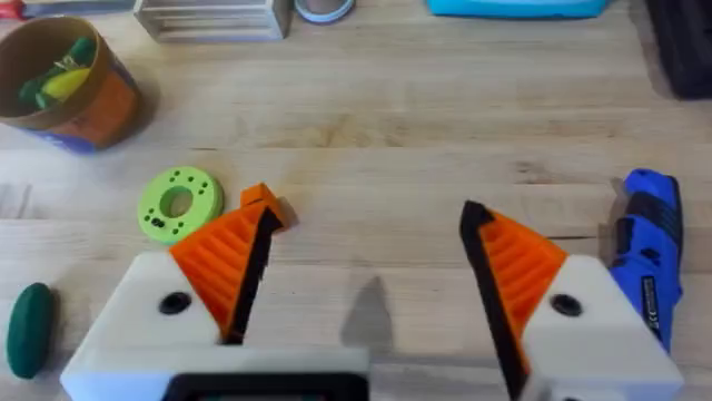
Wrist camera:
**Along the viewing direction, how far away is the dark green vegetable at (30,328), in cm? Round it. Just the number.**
39

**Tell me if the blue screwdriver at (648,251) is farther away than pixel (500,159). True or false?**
False

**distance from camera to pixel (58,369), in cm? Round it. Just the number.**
40

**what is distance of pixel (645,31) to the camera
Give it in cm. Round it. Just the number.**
48

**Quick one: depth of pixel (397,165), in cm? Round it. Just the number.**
45

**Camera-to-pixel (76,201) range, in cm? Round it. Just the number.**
47

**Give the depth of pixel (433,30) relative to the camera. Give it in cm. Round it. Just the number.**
52

